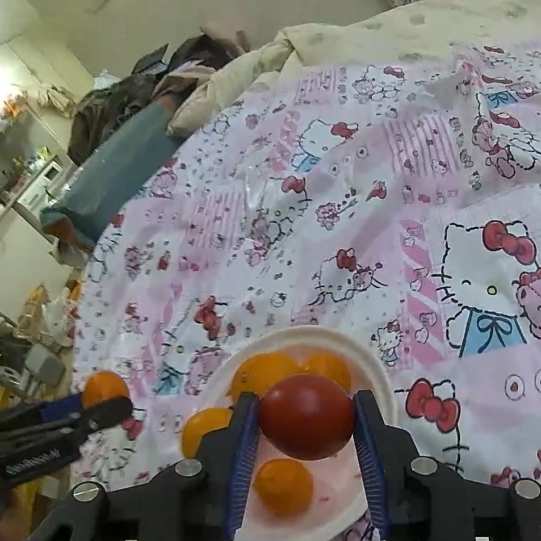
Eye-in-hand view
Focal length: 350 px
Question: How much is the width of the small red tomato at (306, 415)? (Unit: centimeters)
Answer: around 3 cm

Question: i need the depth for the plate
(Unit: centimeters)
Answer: around 22 cm

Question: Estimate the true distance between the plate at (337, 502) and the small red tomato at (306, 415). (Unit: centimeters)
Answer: around 16 cm

